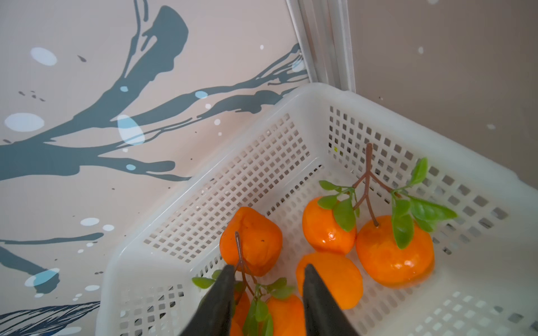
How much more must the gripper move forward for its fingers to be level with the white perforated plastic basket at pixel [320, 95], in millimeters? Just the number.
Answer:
176
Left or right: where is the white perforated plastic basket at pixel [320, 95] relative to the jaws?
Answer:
right
